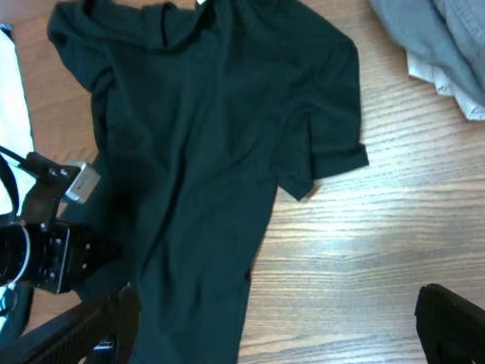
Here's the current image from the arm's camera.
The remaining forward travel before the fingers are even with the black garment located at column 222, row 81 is 15 inches.
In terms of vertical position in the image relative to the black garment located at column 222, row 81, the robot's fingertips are further down.
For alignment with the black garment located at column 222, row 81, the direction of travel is left.
